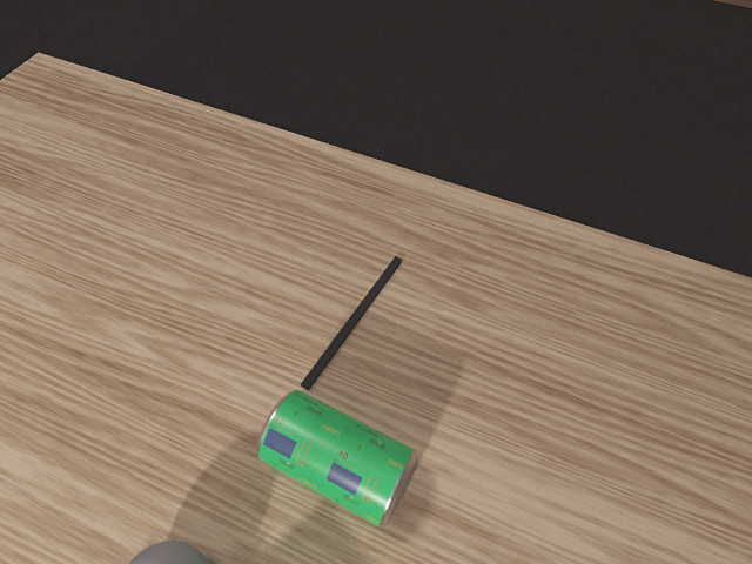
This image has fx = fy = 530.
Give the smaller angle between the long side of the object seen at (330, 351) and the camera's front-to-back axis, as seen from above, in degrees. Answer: 30 deg.
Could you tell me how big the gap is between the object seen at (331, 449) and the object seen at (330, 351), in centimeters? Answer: 2.2cm.
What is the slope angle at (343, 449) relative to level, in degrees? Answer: 2 deg.
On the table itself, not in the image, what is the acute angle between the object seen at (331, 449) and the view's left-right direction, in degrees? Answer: 27 deg.
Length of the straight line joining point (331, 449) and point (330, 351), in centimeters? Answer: 13.0cm.
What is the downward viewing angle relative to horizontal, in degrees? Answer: 56 deg.
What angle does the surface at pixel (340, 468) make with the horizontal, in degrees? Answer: 27 deg.
